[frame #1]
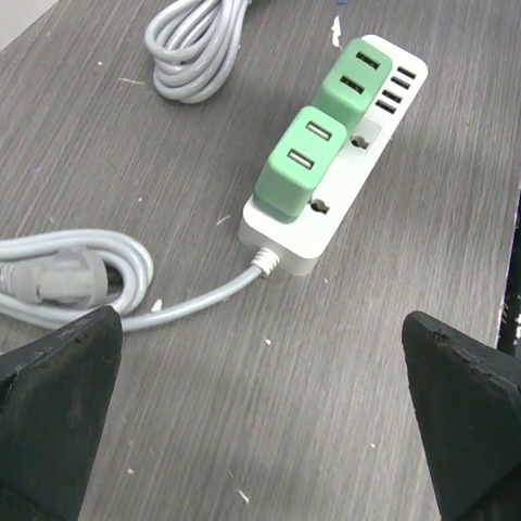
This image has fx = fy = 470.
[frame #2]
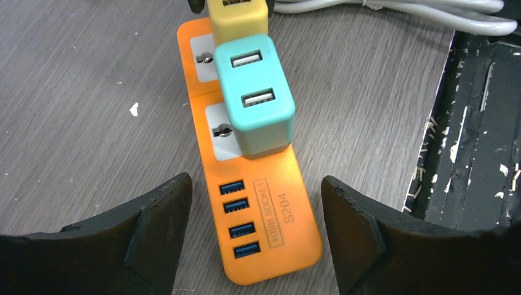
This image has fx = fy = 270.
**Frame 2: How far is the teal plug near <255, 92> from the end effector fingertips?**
about 6.3 centimetres

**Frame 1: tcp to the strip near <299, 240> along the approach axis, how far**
about 8.5 centimetres

